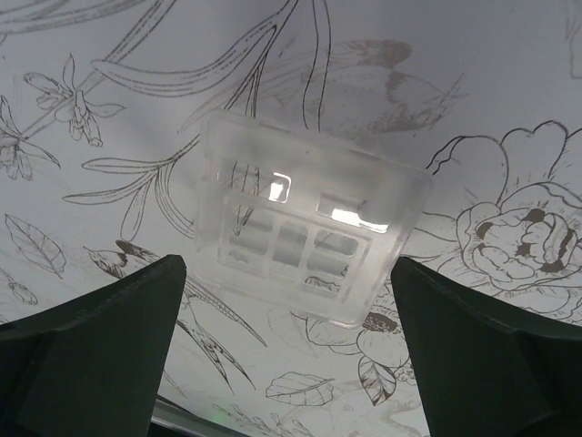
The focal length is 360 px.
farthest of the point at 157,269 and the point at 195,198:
the point at 195,198
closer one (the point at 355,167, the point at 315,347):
the point at 355,167
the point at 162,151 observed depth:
16.2 cm
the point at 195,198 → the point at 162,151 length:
2.6 cm
